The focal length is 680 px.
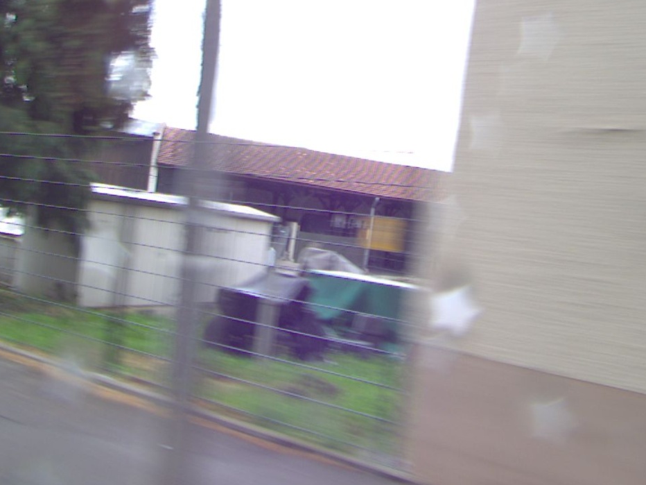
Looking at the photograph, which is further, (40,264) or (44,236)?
(40,264)

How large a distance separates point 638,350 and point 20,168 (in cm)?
719

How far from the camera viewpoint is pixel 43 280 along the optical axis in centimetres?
1193

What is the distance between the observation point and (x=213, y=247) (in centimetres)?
258

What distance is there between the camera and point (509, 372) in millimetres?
3788

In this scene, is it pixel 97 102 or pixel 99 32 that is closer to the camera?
pixel 99 32

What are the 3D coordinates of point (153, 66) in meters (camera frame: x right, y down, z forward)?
(-1.92, -1.90, 7.72)

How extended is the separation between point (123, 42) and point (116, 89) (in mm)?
407

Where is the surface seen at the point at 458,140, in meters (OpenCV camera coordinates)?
(0.79, -0.57, 4.01)

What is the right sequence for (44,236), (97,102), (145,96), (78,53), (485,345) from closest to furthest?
(485,345), (78,53), (97,102), (145,96), (44,236)

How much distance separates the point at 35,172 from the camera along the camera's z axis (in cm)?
814

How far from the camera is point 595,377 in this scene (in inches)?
141

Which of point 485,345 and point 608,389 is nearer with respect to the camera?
point 608,389

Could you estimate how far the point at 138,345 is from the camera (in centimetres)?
821

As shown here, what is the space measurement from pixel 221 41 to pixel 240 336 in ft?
23.1

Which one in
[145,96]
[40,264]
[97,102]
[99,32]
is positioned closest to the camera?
[99,32]

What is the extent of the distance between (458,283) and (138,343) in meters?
5.32

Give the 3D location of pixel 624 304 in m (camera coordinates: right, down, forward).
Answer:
(1.55, 0.31, 3.53)

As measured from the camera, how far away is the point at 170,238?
1310 centimetres

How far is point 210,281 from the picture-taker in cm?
252

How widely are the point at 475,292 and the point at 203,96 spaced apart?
3.71 m

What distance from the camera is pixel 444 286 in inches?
158

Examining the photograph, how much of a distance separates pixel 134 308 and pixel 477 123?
32.1ft
